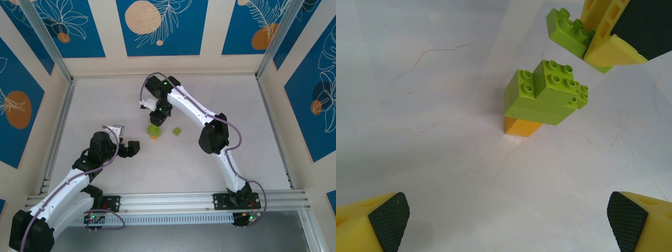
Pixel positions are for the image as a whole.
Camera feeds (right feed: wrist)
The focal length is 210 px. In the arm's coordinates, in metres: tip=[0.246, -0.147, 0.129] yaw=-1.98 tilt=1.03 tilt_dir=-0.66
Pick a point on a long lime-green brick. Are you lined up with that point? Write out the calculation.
Long lime-green brick: at (569, 31)
Going straight down, the gripper lands at: (461, 224)
Error right in the image: about 0.045 m
Error up in the image: about 0.122 m
Image right, in the arm's axes = (cos(yaw), sin(yaw)) = (cos(-1.98), sin(-1.98)) = (-0.398, -0.917)
Image up, in the arm's axes = (-sin(yaw), cos(yaw)) = (0.917, -0.398)
Move = error right * image right + error up * image up = 0.045 * (-0.398, -0.917) + 0.122 * (0.917, -0.398) = (0.094, -0.090) m
Target = tip + move = (0.246, -0.147) + (0.094, -0.090) = (0.340, -0.237) m
Length of the move = sqrt(0.094^2 + (-0.090)^2) = 0.130 m
Lined up (within 0.02 m)? 0.130 >= 0.02, so no
